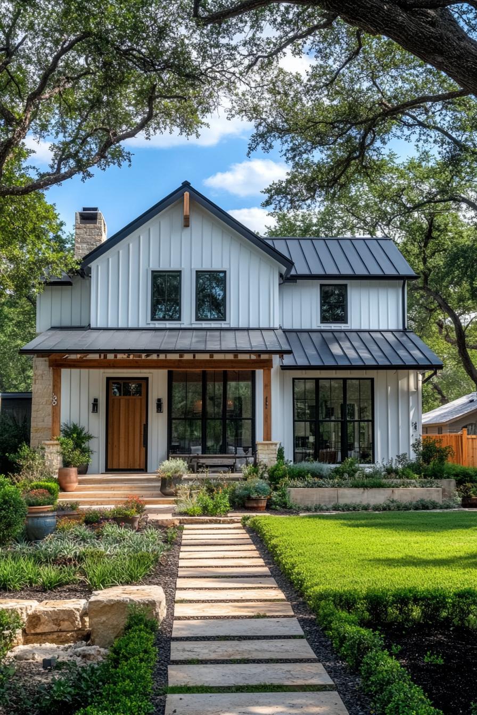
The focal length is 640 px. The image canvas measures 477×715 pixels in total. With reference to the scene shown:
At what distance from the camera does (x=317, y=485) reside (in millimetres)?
14328

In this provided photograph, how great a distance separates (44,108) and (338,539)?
1356cm

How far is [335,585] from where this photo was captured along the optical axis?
6434 millimetres

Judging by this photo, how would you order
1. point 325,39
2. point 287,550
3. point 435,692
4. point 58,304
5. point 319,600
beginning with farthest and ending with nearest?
point 58,304, point 325,39, point 287,550, point 319,600, point 435,692

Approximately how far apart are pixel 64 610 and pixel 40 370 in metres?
11.8

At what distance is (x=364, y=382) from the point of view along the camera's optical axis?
1739 cm

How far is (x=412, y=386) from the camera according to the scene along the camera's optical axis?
17422 millimetres

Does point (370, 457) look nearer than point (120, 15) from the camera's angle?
No

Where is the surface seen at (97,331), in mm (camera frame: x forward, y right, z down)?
(16844, -3726, -683)

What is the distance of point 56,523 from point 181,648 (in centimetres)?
539

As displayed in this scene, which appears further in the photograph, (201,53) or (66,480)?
(66,480)

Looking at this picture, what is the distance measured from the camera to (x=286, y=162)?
14.1 m

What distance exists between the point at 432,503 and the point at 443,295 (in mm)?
14942

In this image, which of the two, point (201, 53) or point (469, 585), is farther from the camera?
point (201, 53)

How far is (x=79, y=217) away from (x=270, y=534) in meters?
12.5

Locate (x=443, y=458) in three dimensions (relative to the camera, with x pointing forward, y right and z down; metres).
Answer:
(16.14, 5.20, 2.57)

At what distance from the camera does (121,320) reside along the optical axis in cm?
1717

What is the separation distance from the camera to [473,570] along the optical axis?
7.32 meters

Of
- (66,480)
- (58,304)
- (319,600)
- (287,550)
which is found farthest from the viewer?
(58,304)

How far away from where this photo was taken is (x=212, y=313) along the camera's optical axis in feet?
57.1

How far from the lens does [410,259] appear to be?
26812 millimetres

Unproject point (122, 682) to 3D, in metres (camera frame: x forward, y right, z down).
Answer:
(4.04, -0.74, 2.07)

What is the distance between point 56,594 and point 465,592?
423 centimetres
